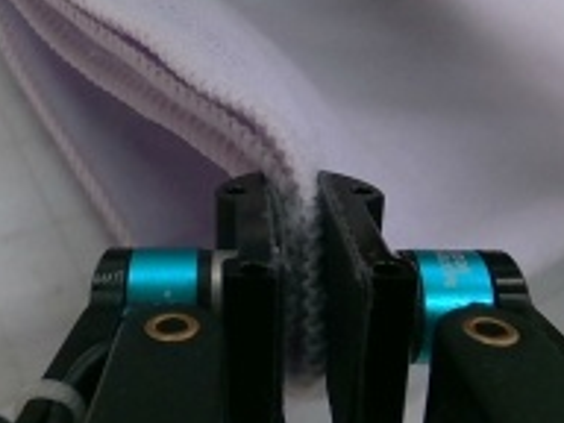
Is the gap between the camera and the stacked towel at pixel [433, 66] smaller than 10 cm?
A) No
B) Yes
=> A)
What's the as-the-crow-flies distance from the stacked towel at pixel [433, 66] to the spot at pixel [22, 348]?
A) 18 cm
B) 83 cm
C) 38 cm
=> A)
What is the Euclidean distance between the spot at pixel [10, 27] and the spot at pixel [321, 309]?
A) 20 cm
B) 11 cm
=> B)
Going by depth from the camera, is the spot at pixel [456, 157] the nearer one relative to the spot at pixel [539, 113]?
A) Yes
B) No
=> A)
